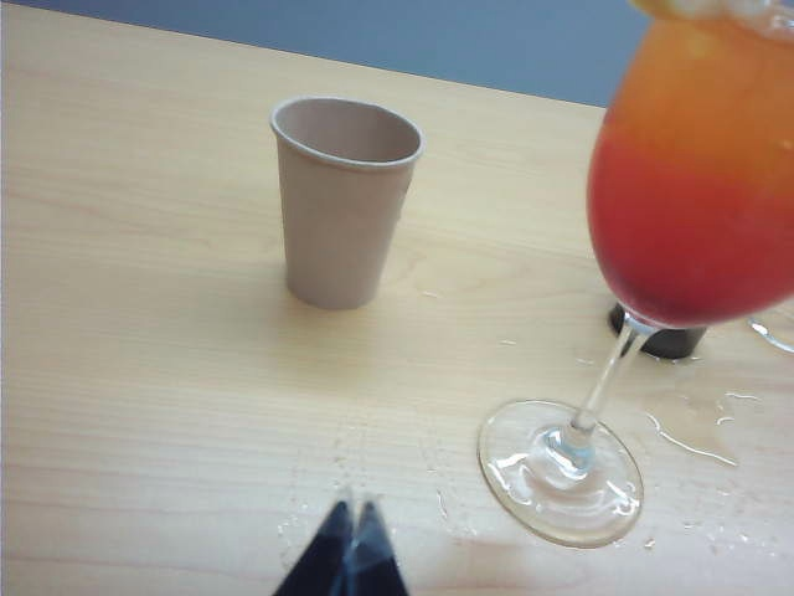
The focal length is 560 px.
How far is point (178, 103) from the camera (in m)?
0.480
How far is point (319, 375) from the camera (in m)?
0.270
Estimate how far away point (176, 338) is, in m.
0.272
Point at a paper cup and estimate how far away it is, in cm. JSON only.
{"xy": [341, 204], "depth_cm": 25.9}
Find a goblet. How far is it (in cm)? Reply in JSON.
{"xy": [696, 199], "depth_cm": 14.1}
